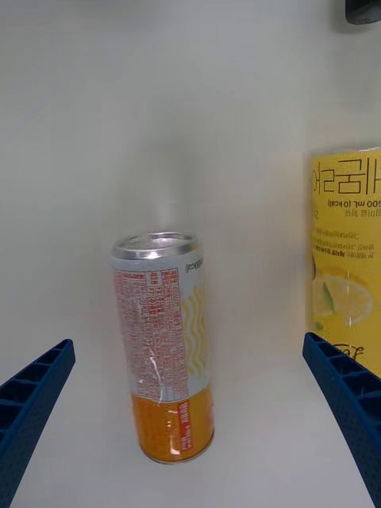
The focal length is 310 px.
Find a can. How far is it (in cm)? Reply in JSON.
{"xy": [162, 348], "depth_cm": 16.5}
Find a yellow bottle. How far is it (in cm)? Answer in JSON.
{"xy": [346, 247], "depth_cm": 18.9}
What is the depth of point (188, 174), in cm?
19.9
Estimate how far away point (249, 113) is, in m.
0.201
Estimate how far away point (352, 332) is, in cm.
20.1
